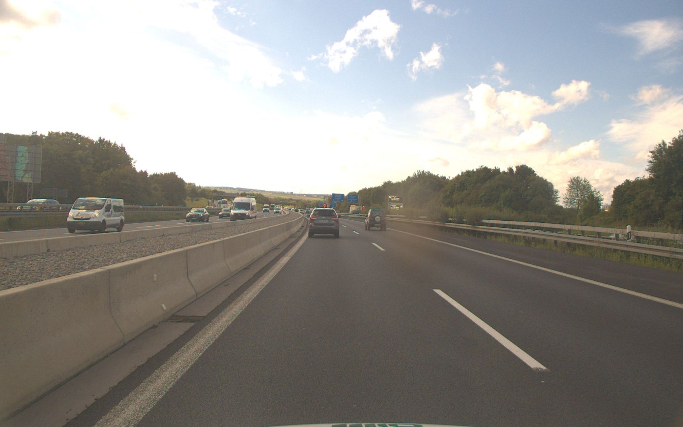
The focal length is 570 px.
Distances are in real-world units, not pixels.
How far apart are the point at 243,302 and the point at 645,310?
6.56m

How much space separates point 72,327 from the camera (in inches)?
221

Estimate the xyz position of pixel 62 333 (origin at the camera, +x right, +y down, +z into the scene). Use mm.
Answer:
(-2662, 1098, 5374)

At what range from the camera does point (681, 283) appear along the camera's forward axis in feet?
42.4

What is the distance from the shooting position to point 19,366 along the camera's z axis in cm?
459

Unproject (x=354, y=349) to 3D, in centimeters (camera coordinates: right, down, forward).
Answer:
(9, 150, 648)

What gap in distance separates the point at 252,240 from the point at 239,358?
1240 centimetres

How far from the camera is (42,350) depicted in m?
4.96

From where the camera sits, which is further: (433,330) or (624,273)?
(624,273)

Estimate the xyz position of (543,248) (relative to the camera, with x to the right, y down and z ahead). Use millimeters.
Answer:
(8622, 1608, 25179)

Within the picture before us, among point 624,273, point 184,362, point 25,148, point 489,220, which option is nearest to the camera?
point 184,362

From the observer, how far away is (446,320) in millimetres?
8252

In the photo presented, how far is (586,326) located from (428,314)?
2229 millimetres

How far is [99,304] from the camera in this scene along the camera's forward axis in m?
6.25

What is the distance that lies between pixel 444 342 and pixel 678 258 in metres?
14.5

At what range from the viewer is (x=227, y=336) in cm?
712

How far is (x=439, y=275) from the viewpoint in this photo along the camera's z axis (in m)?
14.1

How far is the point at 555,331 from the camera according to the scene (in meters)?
7.63

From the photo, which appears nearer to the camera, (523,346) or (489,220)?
(523,346)

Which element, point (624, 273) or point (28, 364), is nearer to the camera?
point (28, 364)

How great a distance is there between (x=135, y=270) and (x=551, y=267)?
40.4 ft

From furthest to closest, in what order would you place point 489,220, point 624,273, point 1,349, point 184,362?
point 489,220
point 624,273
point 184,362
point 1,349

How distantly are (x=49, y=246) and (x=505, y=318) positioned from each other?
25.9 feet
